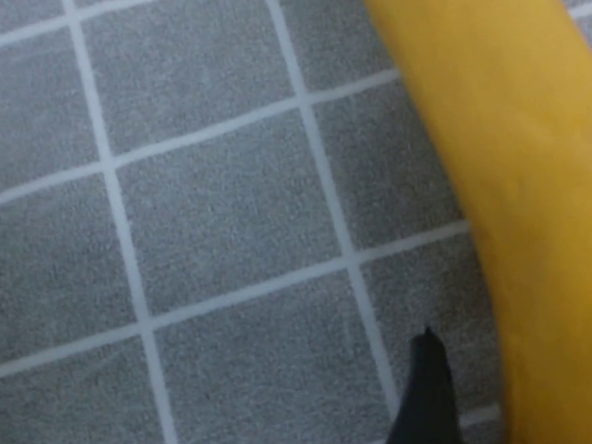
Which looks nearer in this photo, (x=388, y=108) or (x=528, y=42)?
(x=528, y=42)

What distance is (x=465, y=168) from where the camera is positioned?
0.124m

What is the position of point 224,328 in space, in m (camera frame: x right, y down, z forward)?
(-0.016, 0.024, 0.139)

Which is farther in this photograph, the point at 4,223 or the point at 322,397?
the point at 4,223

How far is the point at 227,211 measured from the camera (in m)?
0.144

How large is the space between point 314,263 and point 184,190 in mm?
36

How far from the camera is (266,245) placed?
5.55 inches

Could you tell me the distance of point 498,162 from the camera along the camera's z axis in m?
0.118

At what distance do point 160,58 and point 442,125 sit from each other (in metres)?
0.073

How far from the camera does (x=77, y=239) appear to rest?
0.149m

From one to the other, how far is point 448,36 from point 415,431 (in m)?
0.080

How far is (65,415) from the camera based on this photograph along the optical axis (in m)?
0.141

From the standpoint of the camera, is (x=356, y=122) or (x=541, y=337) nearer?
(x=541, y=337)

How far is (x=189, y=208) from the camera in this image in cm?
14.6

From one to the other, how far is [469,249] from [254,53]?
71mm

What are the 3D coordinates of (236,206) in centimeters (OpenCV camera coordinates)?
(-1.4, -0.4, 14.4)

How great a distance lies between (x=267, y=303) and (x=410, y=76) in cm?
6.0

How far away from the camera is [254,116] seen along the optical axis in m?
0.148

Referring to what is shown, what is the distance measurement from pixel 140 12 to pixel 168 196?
1.91 inches

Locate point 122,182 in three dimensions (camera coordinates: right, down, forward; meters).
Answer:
(-0.042, -0.010, 0.150)

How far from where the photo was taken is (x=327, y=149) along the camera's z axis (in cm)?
14.3
